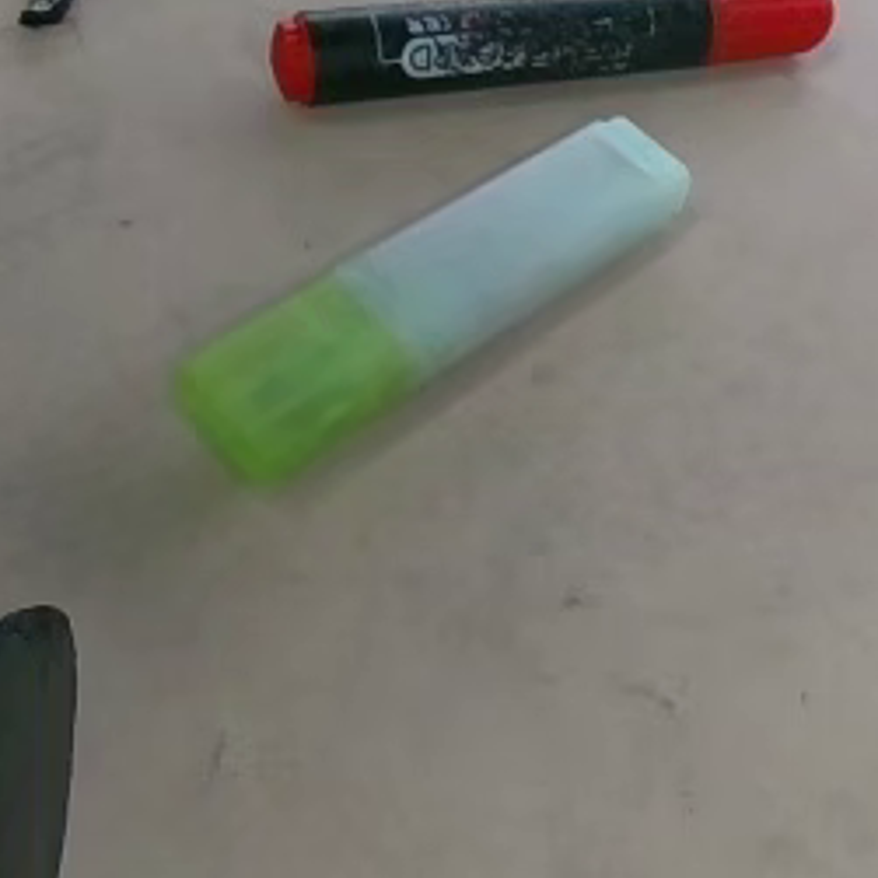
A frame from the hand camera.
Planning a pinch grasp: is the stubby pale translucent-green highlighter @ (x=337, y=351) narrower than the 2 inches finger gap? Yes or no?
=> Yes.
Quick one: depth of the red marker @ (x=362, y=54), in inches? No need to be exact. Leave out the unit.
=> 10
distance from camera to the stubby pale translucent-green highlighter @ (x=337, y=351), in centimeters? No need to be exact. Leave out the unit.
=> 23
